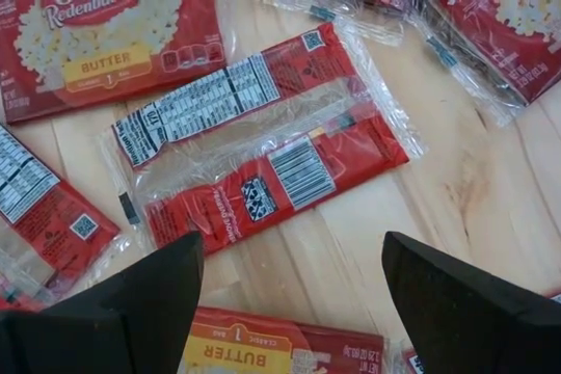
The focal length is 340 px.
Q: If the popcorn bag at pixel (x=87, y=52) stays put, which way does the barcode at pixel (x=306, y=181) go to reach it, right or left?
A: Left
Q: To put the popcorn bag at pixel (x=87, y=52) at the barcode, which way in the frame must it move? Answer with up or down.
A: Down
